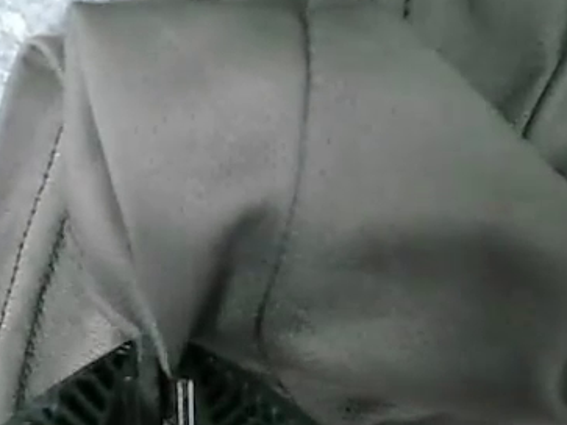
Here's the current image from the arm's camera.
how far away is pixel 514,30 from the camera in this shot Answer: 14.4 cm.
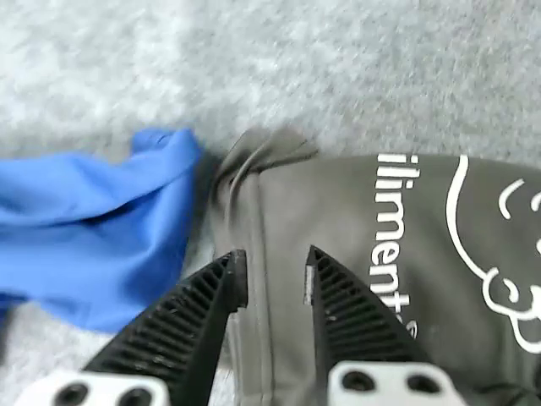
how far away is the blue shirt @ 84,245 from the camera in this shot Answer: 15.1 cm.
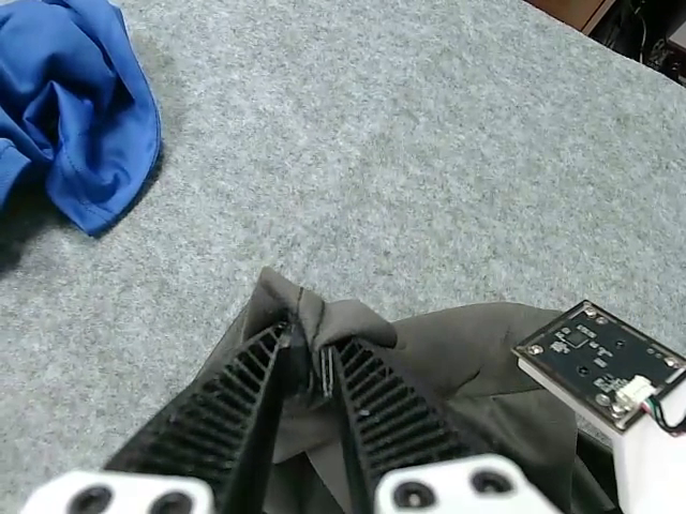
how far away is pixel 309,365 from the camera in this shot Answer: 12.8 cm.
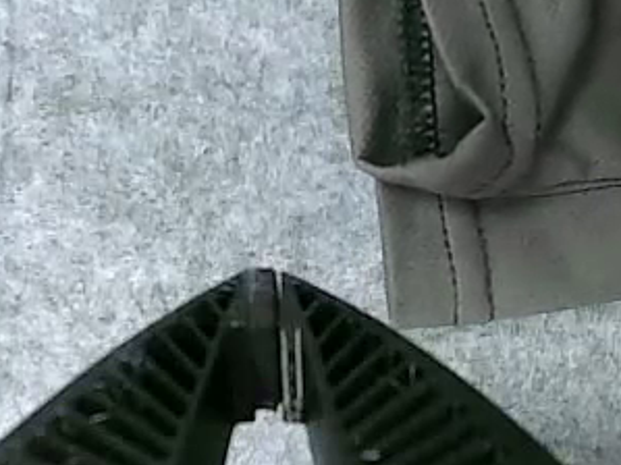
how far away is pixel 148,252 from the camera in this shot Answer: 20.1 cm.
